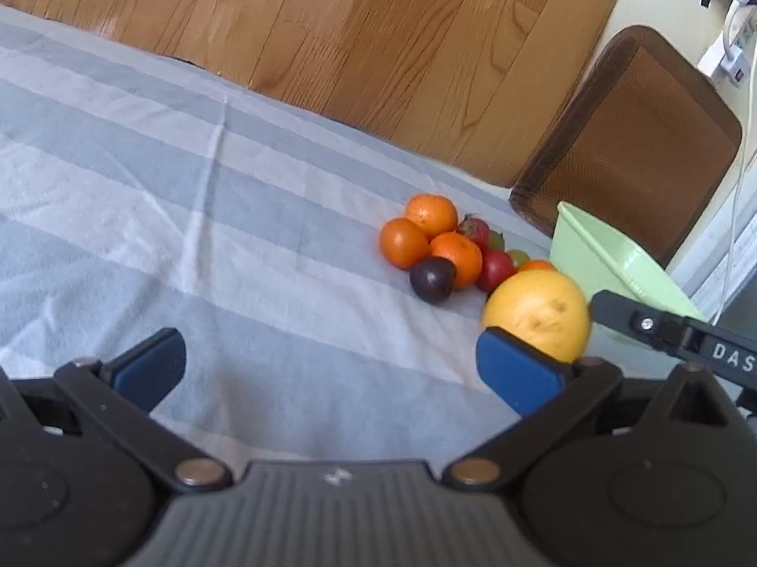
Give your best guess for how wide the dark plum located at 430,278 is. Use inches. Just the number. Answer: 1.0
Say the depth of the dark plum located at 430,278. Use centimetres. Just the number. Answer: 26.4
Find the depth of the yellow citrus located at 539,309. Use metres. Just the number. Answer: 0.244
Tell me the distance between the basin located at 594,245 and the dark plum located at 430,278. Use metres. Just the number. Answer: 0.209
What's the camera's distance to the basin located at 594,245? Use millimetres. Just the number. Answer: 374
